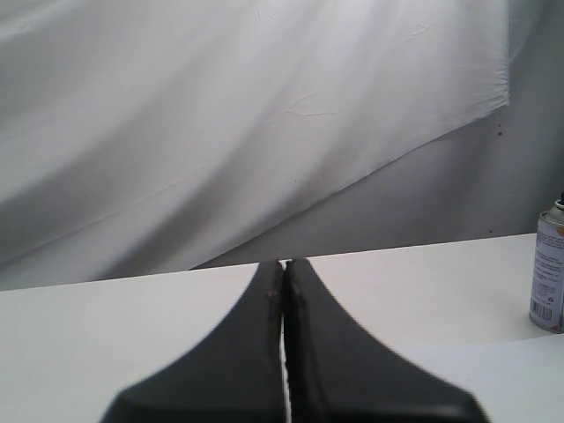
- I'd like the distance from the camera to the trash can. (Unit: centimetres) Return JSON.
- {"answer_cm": null}
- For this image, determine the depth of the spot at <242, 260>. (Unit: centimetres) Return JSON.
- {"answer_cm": 97.8}
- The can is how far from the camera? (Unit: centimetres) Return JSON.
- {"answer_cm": 50.6}
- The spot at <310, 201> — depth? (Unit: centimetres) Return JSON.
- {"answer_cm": 97.6}
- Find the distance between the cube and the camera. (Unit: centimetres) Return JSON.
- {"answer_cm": null}
